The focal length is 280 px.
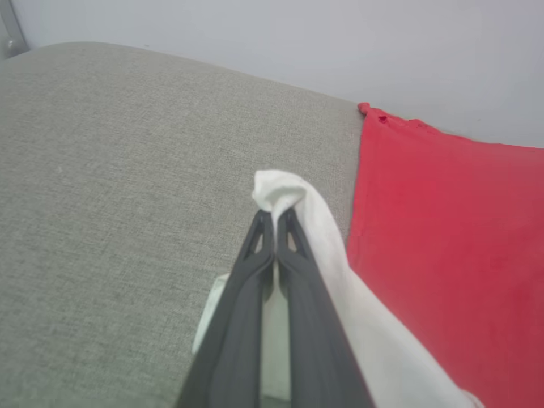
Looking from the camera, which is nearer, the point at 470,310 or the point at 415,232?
the point at 470,310

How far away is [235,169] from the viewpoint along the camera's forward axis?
22.1 centimetres

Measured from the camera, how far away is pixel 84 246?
0.534 feet

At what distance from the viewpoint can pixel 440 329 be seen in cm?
15.8

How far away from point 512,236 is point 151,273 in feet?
0.878

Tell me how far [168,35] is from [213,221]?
0.500 meters

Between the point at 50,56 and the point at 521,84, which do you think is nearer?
the point at 50,56

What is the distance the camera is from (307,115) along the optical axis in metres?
0.307

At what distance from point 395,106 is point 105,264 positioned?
556mm

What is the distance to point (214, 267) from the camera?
0.542ft

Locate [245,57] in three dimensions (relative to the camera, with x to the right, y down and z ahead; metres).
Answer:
(-0.051, -0.280, 0.522)

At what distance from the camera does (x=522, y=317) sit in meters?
0.162

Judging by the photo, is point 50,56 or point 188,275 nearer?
point 188,275

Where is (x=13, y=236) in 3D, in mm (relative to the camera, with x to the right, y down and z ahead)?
(-146, 19, 160)

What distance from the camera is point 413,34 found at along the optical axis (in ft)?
1.453

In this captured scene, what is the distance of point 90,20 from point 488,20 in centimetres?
71.7

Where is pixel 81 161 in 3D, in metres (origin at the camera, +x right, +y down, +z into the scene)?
(-0.137, -0.031, 0.204)

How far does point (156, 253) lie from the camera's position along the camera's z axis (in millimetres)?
166

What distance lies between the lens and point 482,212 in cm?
22.7

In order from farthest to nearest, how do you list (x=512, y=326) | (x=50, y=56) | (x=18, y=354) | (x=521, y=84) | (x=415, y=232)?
(x=521, y=84)
(x=50, y=56)
(x=415, y=232)
(x=512, y=326)
(x=18, y=354)

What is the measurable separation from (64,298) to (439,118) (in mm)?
632

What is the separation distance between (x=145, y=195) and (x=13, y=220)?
74 millimetres

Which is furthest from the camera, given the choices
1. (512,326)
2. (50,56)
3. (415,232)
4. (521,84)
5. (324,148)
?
(521,84)
